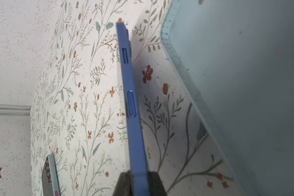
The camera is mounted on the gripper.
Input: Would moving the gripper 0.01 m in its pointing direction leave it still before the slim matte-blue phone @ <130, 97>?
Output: yes
